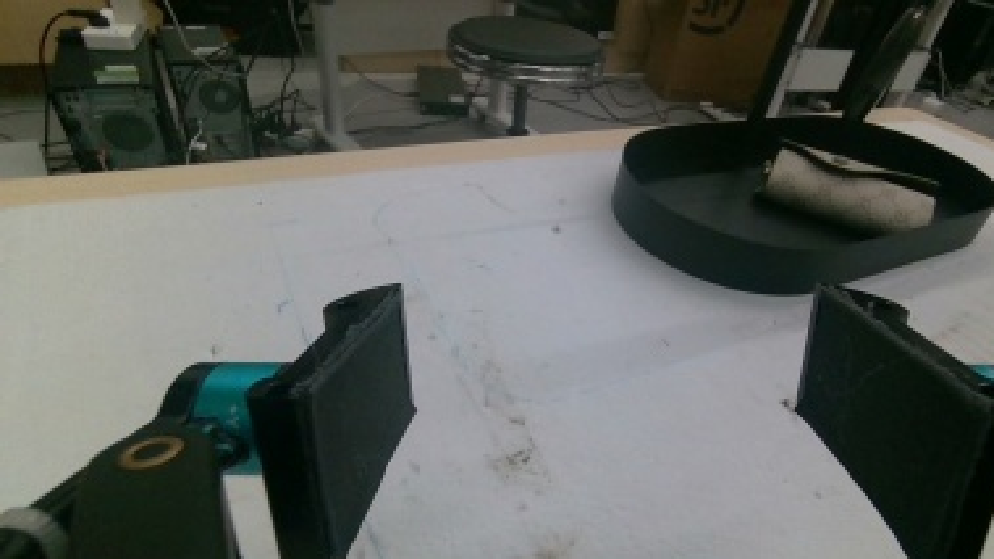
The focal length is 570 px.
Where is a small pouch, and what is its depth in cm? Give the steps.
Location: (866, 198)
Endpoints: (767, 170), (931, 215)
Apparent span = sqrt((931 - 767)^2 + (215 - 170)^2) = 170 px
True span ≈ 10.3 cm
Depth = focal length * true span / apparent span = 570 * 10.3 / 170 = 34.5 cm
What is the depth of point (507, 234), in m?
0.32
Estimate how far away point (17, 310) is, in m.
0.22
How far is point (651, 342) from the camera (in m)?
0.26
